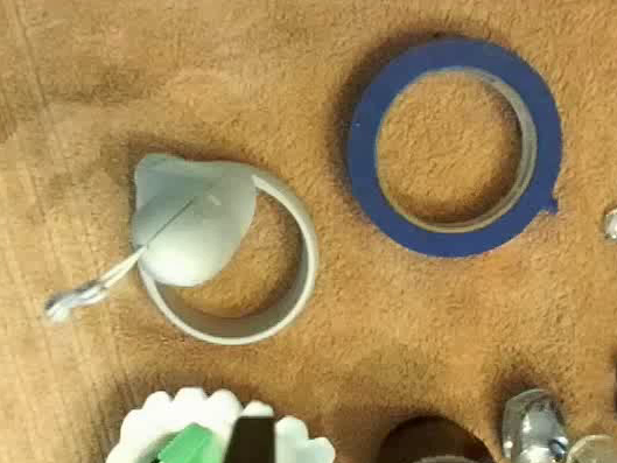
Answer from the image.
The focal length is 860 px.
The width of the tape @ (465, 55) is 105 mm.
